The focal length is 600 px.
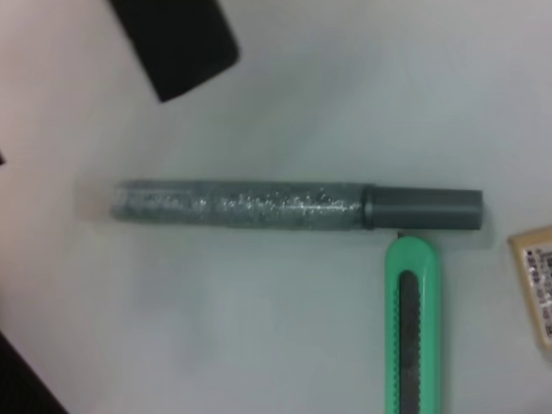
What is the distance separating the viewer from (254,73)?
19.7cm

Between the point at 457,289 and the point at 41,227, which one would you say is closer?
the point at 457,289

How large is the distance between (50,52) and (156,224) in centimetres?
7.4

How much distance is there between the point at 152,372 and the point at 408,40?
5.40 inches

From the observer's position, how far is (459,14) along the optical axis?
18.1 cm

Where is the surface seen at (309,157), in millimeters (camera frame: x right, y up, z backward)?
(11, 16, -192)

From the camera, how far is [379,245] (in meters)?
0.187

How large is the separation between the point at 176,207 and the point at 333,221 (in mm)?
50

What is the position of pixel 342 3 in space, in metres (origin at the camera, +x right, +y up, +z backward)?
(0.021, 0.063, -0.189)

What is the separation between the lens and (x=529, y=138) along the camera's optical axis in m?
0.177

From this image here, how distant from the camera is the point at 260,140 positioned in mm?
196

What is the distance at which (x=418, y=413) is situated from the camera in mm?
176

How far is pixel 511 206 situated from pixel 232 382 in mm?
104

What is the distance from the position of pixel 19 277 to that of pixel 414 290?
14.1 cm

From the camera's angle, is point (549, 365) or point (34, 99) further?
point (34, 99)

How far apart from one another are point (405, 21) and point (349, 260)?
0.075m

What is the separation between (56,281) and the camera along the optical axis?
21.6 centimetres

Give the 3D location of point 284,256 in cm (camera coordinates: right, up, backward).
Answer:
(0.3, -1.6, -19.4)

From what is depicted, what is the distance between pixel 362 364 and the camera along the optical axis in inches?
7.42

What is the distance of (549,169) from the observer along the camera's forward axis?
0.175 metres

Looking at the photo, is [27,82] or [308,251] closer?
[308,251]
